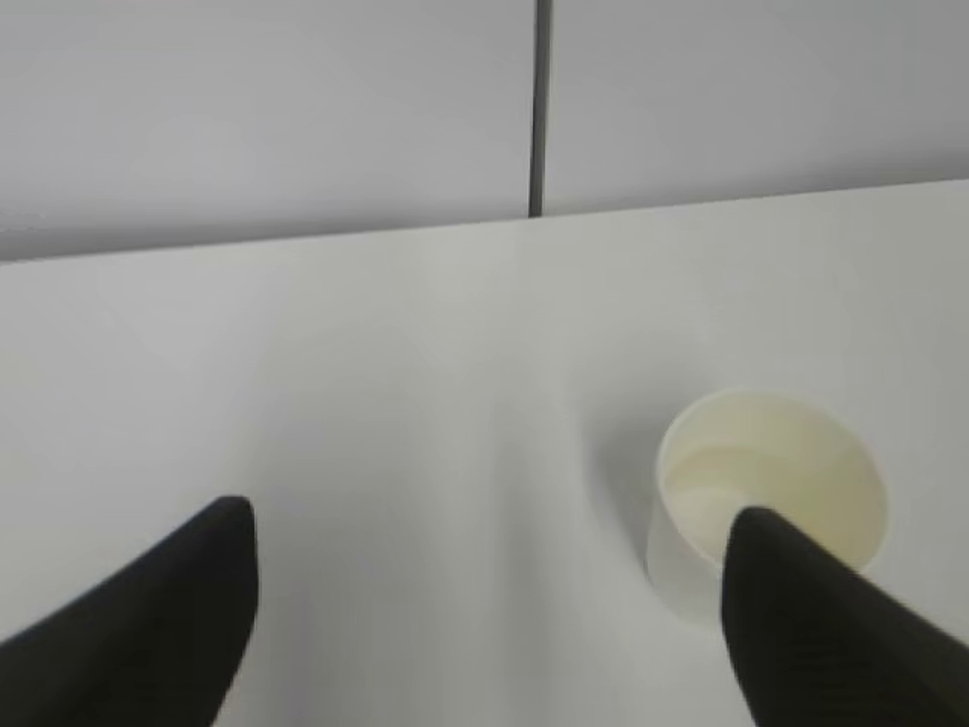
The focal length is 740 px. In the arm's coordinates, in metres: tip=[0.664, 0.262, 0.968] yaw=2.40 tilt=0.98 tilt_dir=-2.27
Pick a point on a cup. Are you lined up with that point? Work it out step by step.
Cup: at (765, 491)
Going straight down, the gripper lands at: (517, 723)
Gap right in the image ~ 0.101 m
Gap up in the image ~ 0.082 m
Image right, in the arm's axes = (cos(yaw), sin(yaw)) = (cos(2.40), sin(2.40)) = (-0.737, 0.675)
Image up, in the arm's axes = (-sin(yaw), cos(yaw)) = (-0.675, -0.737)
Move = gap right * image right + gap up * image up = 0.101 * (-0.737, 0.675) + 0.082 * (-0.675, -0.737) = (-0.130, 0.008) m
Goal = tip + move = (0.664, 0.262) + (-0.130, 0.008) = (0.534, 0.270) m
Length of the move = sqrt((-0.130)**2 + 0.008**2) = 0.130 m
Lined up (within 0.02 m)? 0.130 >= 0.02, so no
